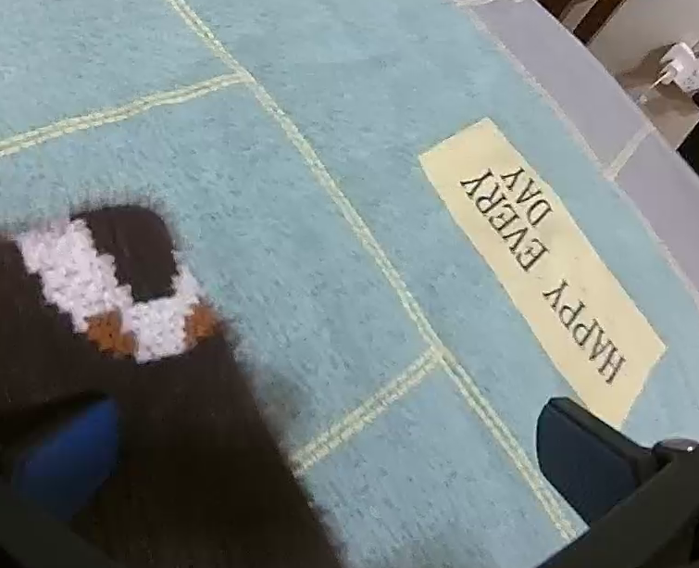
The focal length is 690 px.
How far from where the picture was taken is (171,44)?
291 mm

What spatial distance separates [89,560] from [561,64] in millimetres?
467

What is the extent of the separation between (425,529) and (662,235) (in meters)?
0.27

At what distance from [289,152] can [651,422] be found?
21.2 cm

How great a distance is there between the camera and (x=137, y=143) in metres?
0.26

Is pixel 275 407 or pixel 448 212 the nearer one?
pixel 275 407

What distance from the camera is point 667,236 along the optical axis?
1.317ft

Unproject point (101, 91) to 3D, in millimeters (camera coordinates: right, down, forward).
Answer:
(-101, -77, 261)

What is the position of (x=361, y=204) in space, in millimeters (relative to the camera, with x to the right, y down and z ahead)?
(5, -34, 291)

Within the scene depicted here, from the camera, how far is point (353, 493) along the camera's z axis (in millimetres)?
224

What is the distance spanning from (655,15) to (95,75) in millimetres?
1311

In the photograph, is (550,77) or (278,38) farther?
(550,77)

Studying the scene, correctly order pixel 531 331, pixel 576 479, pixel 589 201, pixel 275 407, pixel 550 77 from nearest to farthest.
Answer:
1. pixel 576 479
2. pixel 275 407
3. pixel 531 331
4. pixel 589 201
5. pixel 550 77

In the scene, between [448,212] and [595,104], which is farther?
[595,104]

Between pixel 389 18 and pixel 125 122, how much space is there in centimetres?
18.6

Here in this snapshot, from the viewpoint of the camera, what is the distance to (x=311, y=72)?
0.32 m

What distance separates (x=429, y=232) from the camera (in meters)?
0.30

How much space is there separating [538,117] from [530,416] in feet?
0.64

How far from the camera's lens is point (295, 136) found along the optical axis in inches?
11.61

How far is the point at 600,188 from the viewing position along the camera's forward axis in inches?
15.08

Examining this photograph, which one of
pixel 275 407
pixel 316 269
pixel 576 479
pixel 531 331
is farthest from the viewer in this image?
pixel 531 331

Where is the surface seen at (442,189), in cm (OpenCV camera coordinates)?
(4.3, -4.4, 31.9)

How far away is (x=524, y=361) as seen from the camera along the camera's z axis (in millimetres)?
289
